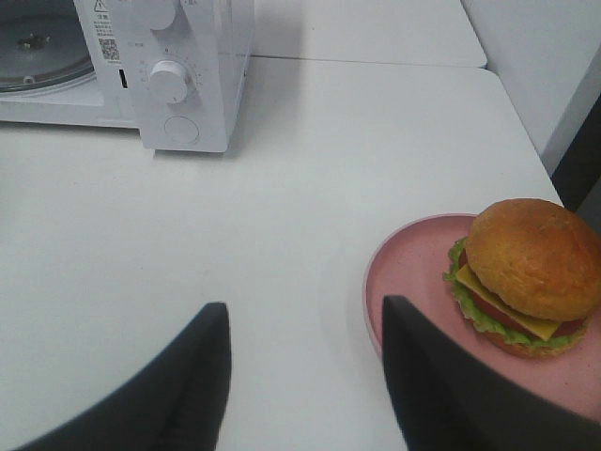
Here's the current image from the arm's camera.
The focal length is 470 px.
Projected onto the approach axis, the distance from the fingertips to the round pink plate near x=413, y=272 comes to 27 cm.
The TCP must translate sideways to align with the burger near x=531, y=272, by 17 cm right.
I need to move sideways to line up with the round pink plate near x=413, y=272, and the move is 11 cm right.
